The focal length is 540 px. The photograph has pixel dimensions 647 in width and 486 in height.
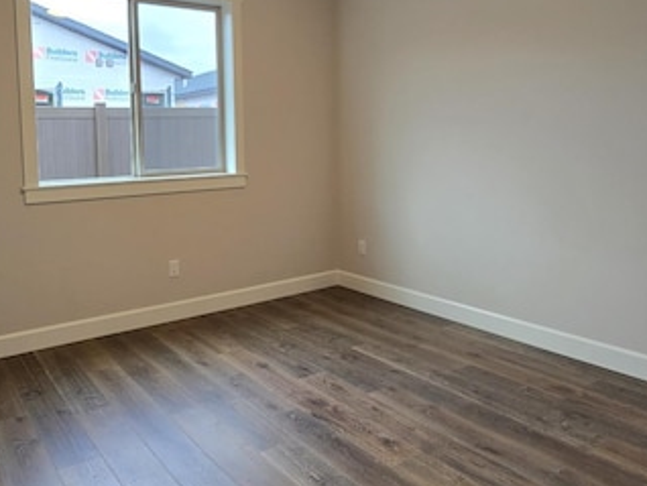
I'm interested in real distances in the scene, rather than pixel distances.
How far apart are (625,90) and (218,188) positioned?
254 cm

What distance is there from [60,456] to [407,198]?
2896 mm

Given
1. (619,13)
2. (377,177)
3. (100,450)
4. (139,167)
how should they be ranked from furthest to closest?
(377,177), (139,167), (619,13), (100,450)

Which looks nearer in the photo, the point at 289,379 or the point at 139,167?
the point at 289,379

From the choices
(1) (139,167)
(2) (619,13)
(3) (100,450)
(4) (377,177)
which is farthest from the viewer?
(4) (377,177)

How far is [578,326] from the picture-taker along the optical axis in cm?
343

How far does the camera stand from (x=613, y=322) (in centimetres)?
330

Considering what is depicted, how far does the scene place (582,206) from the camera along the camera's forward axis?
10.8ft

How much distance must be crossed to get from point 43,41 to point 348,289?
306cm

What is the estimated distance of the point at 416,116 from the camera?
13.2 ft

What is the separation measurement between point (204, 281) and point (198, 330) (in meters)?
0.43

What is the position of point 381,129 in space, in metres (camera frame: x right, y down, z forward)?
(0.42, -0.92, 4.26)

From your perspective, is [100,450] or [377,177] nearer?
[100,450]

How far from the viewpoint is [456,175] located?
12.6 ft

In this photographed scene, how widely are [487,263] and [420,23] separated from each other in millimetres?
1732

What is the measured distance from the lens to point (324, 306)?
427 cm

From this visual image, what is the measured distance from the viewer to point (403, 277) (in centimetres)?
432

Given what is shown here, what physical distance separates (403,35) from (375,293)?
2.03 metres

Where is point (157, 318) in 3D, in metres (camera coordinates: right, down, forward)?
(-1.19, 0.51, 3.71)

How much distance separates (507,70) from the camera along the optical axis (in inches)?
136

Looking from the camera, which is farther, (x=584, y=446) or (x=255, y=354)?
(x=255, y=354)

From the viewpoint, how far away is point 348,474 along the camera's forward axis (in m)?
2.24

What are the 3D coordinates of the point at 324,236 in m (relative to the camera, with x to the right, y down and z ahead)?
(-0.03, -0.08, 4.69)
